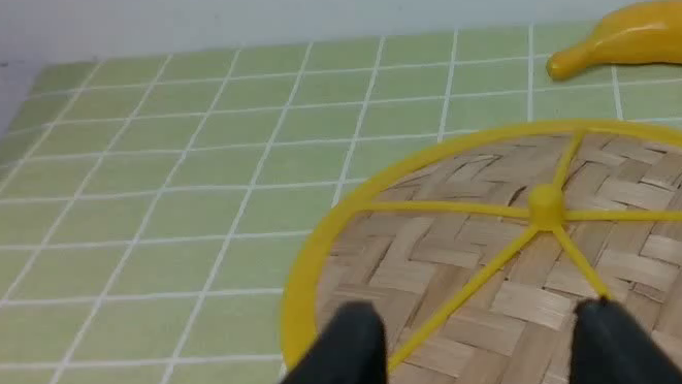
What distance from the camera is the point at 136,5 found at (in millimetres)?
571

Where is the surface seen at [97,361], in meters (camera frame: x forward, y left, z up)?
(0.386, 0.094, -0.066)

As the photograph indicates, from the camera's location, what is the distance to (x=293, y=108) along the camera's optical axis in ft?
1.694

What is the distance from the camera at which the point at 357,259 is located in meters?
0.380

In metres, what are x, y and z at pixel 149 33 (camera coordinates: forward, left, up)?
(0.584, 0.116, 0.097)

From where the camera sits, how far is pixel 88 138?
0.528 meters

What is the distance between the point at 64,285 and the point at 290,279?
4.26 inches

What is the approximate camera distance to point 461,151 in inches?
17.20

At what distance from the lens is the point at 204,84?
555mm

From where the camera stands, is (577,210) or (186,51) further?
(186,51)

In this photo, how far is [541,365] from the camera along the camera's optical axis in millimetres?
313

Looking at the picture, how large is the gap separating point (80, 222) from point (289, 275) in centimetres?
13.1

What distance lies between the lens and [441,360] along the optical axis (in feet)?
1.061

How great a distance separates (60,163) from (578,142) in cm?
27.2

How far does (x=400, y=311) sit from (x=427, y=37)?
250 mm

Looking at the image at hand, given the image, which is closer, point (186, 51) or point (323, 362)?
point (323, 362)

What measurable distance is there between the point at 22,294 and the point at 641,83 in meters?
0.313

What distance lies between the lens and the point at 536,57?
0.514m

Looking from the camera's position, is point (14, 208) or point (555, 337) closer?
point (555, 337)

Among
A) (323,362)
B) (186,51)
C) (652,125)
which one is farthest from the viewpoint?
(186,51)

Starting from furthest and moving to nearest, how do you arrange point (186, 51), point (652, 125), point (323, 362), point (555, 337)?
point (186, 51) → point (652, 125) → point (555, 337) → point (323, 362)

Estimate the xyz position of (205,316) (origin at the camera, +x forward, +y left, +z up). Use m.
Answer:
(0.394, 0.054, -0.050)

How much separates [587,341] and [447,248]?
10.55 inches
